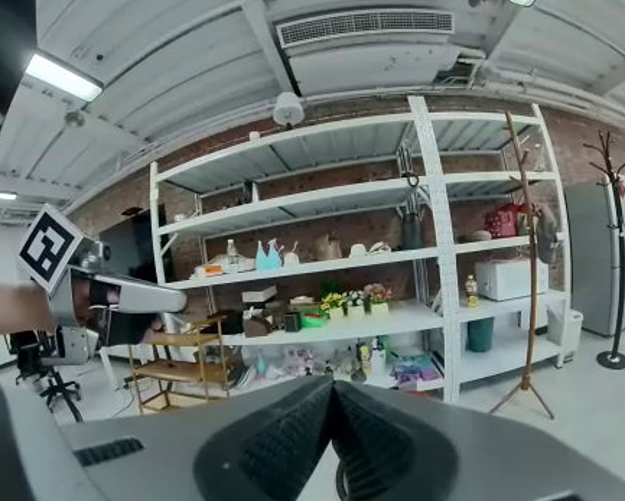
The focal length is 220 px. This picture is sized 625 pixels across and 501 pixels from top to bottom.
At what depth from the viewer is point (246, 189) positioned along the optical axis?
1.478 meters

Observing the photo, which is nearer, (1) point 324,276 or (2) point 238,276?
(2) point 238,276

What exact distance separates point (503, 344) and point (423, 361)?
757 millimetres

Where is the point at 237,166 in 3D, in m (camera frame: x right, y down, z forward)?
(-0.601, -0.670, 1.689)

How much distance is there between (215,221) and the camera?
1.469m

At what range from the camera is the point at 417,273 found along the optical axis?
66.21 inches

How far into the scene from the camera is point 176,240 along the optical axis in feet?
7.331

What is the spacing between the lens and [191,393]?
57.74 inches

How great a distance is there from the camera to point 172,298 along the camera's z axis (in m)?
0.232

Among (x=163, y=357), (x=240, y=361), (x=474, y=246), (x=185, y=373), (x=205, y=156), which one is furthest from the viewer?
(x=163, y=357)

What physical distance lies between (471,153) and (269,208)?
1803 millimetres

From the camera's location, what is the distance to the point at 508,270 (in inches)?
42.86

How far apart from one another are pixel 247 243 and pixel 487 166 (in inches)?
93.04

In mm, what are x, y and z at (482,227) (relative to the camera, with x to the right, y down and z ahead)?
(1515, -244, 1627)

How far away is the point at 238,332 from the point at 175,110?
2.430 metres

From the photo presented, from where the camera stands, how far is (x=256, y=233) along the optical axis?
2041mm

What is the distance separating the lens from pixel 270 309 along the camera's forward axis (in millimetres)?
1656

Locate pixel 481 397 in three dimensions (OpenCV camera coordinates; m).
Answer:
(1.106, 0.961, 0.995)

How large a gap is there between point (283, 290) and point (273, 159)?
1.129 meters

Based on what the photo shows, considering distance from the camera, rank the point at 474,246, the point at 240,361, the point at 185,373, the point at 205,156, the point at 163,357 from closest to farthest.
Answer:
the point at 474,246 < the point at 185,373 < the point at 205,156 < the point at 240,361 < the point at 163,357

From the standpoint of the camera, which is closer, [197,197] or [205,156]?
[205,156]

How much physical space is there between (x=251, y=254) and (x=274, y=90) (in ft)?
5.647

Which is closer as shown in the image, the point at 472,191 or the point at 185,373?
the point at 185,373
